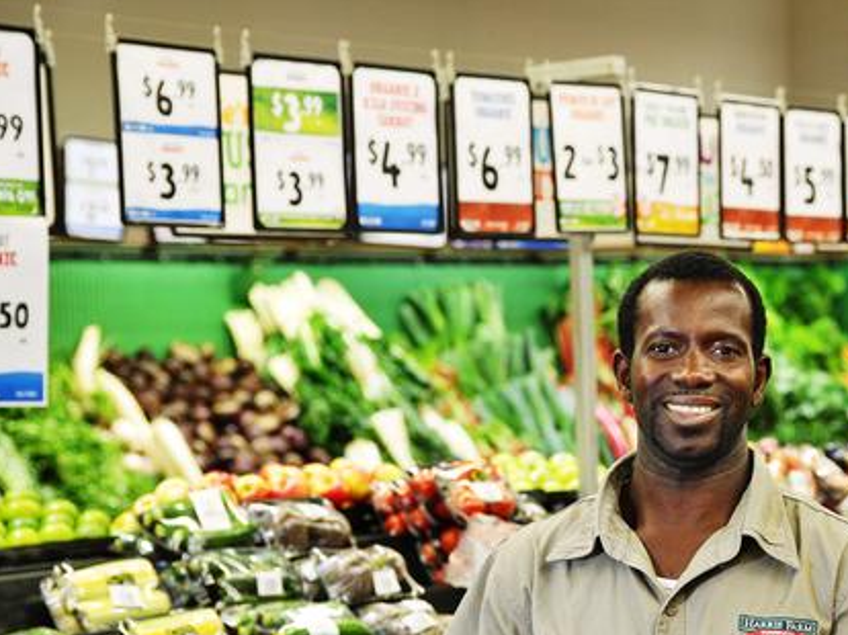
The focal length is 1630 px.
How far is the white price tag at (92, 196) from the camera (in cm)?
602.0
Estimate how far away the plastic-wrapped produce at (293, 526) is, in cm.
437.1
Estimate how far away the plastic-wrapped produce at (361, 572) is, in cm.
415.2
